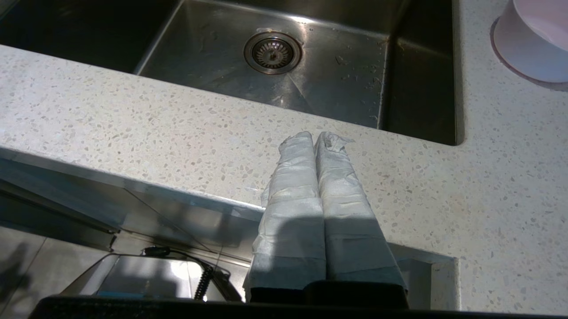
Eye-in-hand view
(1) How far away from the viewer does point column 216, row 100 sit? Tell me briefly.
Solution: It's 24.4 centimeters away.
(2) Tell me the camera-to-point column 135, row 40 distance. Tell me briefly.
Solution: 56.8 centimeters, roughly.
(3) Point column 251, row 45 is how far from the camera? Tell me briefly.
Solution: Approximately 62.2 centimeters.
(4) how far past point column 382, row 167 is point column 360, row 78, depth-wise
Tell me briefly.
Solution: Point column 360, row 78 sits 36.7 centimeters further back.
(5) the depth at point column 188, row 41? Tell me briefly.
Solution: About 62.3 centimeters from the camera.
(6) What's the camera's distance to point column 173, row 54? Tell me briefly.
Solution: 61.0 centimeters from the camera.
